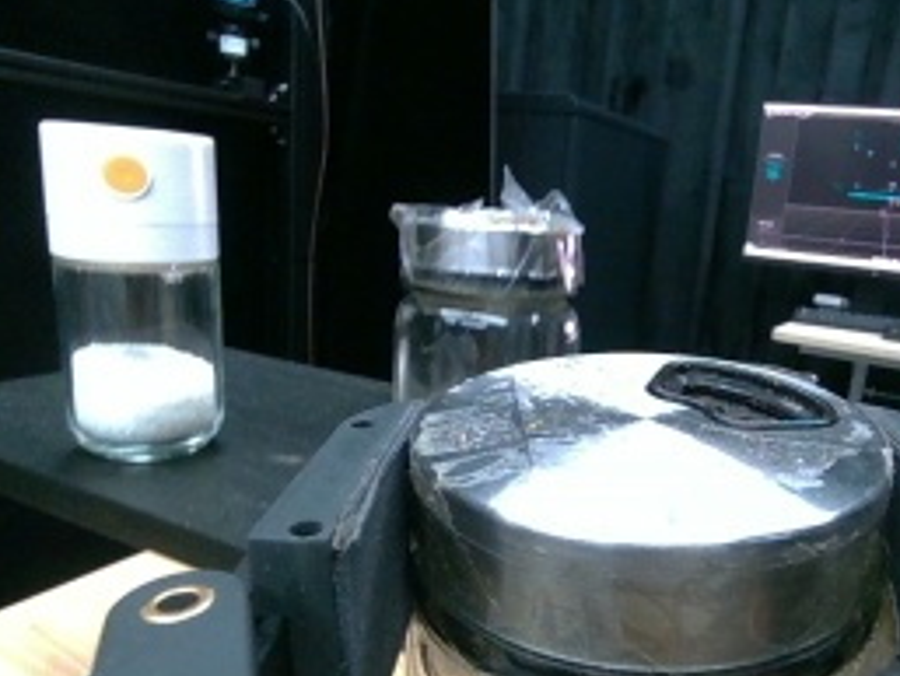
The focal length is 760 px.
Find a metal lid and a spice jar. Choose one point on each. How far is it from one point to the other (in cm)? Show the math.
Metal lid: at (649, 488), depth ≈ 7.4 cm
Spice jar: at (492, 260), depth ≈ 21.7 cm
Gap across the image ≈ 5.7 cm
Depth gap = 21.7 - 7.4 = 14.3 cm
Distance = √(gap across the image² + depth gap²) = √(5.7² + 14.3²) = 15.4 cm
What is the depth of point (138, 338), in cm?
29.1
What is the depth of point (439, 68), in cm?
144.8
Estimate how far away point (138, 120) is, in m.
1.232
